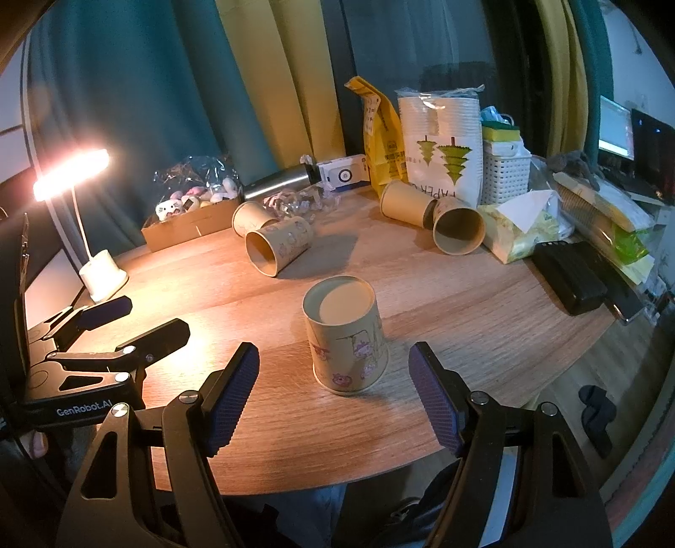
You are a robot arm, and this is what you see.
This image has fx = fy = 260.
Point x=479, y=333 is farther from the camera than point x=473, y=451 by 18.0 centimetres.
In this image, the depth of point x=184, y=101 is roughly 44.4 centimetres.
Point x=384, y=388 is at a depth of 20.9 centimetres.
